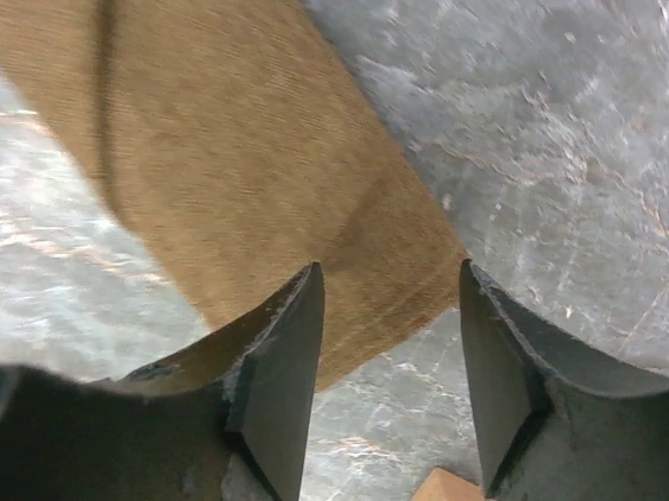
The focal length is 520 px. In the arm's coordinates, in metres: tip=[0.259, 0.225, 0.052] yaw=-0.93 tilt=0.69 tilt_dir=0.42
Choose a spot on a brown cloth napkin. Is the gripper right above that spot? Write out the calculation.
Brown cloth napkin: at (149, 35)
Going straight down, the gripper lands at: (373, 242)
Gap right in the image ≈ -0.070 m
Gap up in the image ≈ 0.070 m
Image right, in the arm's axes = (cos(yaw), sin(yaw)) = (cos(-0.93), sin(-0.93)) = (0.598, -0.802)
Image up, in the arm's axes = (-sin(yaw), cos(yaw)) = (0.802, 0.598)
Move = gap right × image right + gap up × image up = -0.070 × (0.598, -0.802) + 0.070 × (0.802, 0.598) = (0.014, 0.098) m
New position = tip + move = (0.259, 0.225) + (0.014, 0.098) = (0.273, 0.323) m
Distance to move = √(0.014² + 0.098²) = 0.099 m
Lined up (within 0.02 m)? 0.099 ≥ 0.02, so no
